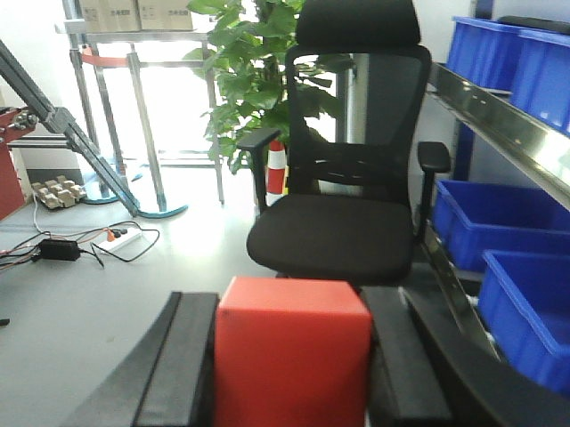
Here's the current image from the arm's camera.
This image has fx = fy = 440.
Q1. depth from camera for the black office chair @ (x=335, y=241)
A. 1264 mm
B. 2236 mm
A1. A

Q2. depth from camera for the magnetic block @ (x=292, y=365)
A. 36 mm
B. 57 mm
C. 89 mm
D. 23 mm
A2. C

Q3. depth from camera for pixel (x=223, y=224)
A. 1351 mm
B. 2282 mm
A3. B

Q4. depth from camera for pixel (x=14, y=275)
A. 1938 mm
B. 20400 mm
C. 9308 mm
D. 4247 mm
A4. A

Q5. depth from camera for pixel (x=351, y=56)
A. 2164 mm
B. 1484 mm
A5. B

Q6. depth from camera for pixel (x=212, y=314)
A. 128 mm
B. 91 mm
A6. B

